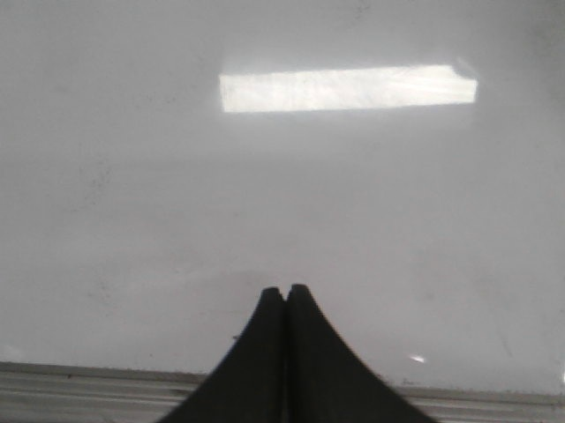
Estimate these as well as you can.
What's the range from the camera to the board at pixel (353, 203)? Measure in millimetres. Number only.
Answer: 167
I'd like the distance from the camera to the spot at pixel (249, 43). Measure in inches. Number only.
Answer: 7.1
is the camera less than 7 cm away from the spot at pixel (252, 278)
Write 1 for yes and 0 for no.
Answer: 0
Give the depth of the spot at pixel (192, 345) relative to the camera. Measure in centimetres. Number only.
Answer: 16.1
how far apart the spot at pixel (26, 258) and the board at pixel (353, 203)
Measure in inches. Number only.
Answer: 5.2
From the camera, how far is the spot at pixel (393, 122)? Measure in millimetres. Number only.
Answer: 171
